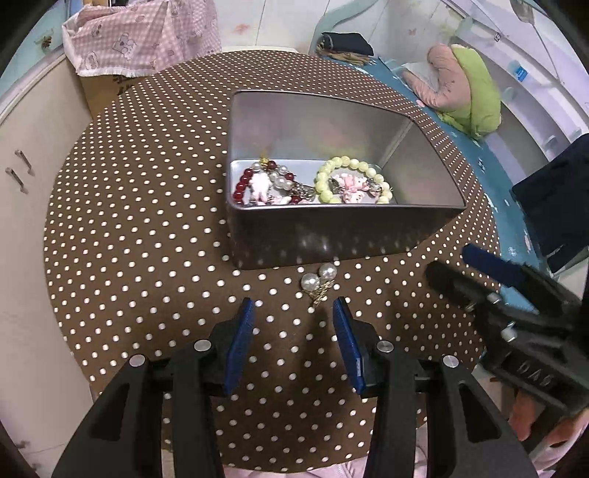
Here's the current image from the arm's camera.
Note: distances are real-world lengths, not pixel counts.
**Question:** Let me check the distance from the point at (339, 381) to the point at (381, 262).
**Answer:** Approx. 92 mm

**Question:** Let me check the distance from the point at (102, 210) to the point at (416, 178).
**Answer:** Approx. 255 mm

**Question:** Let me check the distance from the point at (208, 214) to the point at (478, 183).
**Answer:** Approx. 380 mm

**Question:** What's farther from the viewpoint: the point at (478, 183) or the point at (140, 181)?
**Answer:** The point at (478, 183)

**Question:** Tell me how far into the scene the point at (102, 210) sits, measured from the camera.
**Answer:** Approx. 134 mm

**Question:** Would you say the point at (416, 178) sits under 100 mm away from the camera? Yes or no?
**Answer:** No

